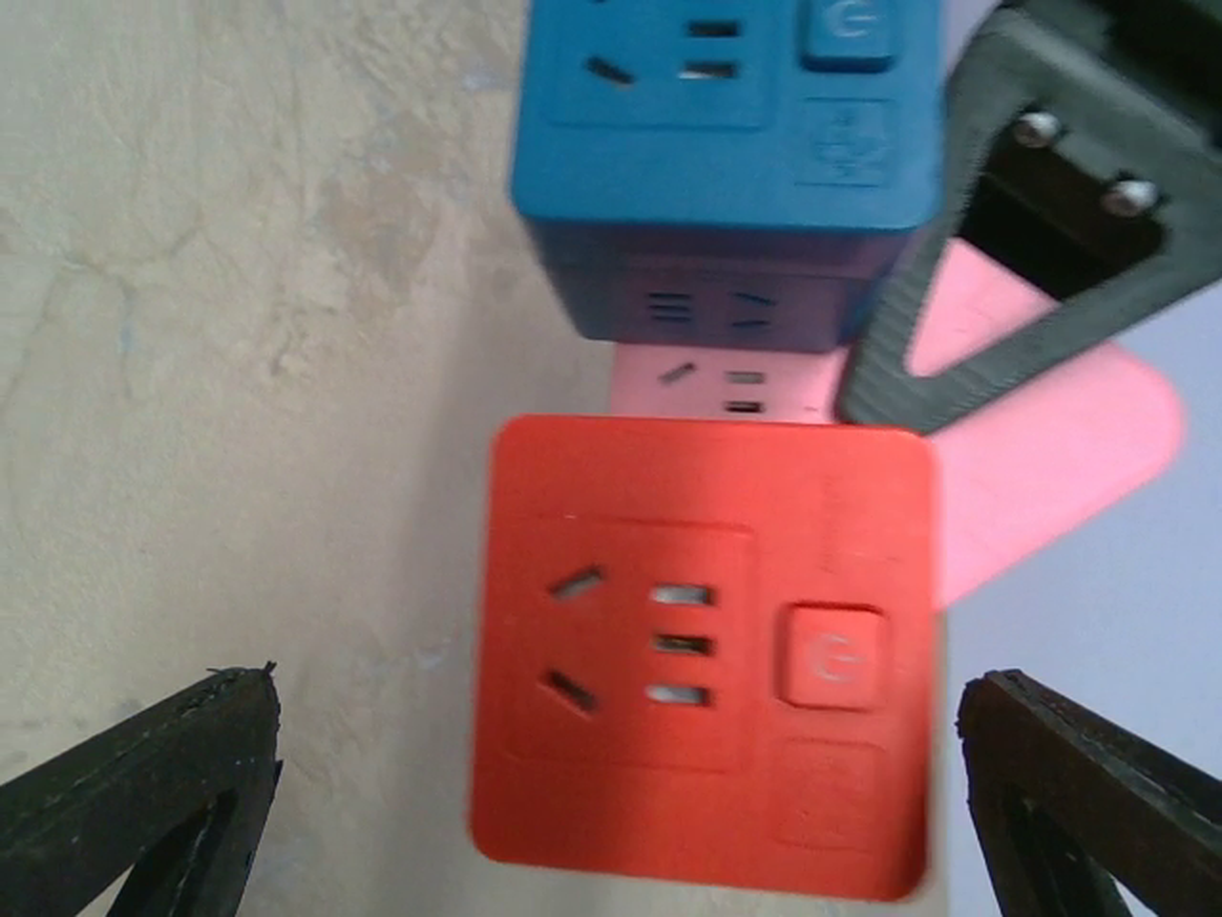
Q1. To make the pink block at (1041, 459) as far from the camera as the blue cube adapter at (728, 161), which way would the pink block at (1041, 459) need to move, away from the camera or toward the camera?
A1. toward the camera

Q2. In a depth map from this camera where larger values mean farther, would the blue cube adapter at (728, 161) have a larger value than the pink block at (1041, 459)?
A2. no

Q3. Suppose someone at the camera is told the blue cube adapter at (728, 161) is rightward of the pink block at (1041, 459). Were they told the truth?
A3. no

Q4. If this photo were printed on thin paper and held up to a light, would the pink block at (1041, 459) look to the right or left of the red cube adapter at (707, 692) when seen from the front?
A4. right

Q5. If the photo were read like a map with north at the top, which of the pink block at (1041, 459) or the red cube adapter at (707, 692) would be further north?
A5. the pink block

Q6. Working up from the photo's lower edge, would the blue cube adapter at (728, 161) be met sooner than the red cube adapter at (707, 692)?
A6. no

